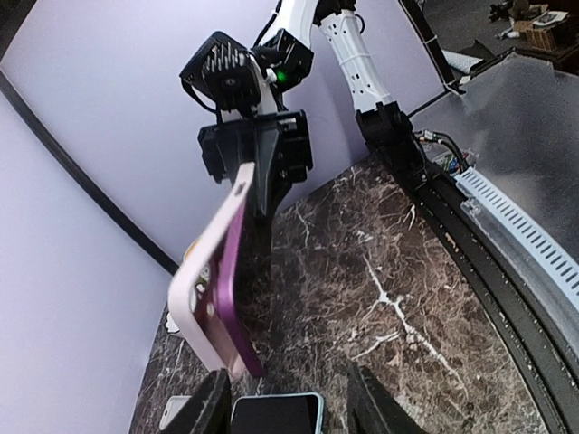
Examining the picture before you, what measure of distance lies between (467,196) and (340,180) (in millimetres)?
350

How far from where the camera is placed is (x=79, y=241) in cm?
72.3

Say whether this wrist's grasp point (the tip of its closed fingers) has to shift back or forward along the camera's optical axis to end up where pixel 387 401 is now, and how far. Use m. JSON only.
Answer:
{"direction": "back", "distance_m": 0.025}

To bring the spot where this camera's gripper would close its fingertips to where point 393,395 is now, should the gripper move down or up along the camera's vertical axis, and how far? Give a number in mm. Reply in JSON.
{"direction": "down", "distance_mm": 147}

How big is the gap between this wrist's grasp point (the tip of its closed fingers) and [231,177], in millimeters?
176

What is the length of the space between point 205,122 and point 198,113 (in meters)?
0.03

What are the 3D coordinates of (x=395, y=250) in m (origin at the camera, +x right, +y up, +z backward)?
(0.179, -0.051, -0.465)

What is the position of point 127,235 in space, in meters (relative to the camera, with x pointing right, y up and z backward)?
(-0.495, -0.055, -0.907)

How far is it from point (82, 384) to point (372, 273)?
2.103 ft

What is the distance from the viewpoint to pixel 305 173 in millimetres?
296

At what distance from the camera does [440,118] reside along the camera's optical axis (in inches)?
25.28

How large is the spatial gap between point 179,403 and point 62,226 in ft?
1.82

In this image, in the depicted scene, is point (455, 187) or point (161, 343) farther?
point (161, 343)

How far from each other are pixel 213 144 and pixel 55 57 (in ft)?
2.62

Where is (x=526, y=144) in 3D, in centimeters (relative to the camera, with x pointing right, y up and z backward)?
(42.3, 12.8, -41.3)

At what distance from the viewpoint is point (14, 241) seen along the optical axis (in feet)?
1.76

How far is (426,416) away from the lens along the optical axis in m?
0.26

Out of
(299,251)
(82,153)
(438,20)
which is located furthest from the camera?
(438,20)

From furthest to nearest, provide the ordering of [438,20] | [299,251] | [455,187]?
[438,20], [299,251], [455,187]

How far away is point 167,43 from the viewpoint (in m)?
0.66

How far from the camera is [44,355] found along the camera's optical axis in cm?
47.4

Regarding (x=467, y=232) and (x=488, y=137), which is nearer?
(x=467, y=232)

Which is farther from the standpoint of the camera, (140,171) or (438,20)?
(438,20)

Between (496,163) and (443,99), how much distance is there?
34.1 cm

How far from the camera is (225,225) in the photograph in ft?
0.53

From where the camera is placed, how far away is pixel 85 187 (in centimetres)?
82.6

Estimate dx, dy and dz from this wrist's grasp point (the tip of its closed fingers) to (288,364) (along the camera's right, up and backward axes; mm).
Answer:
(6, -166, -338)
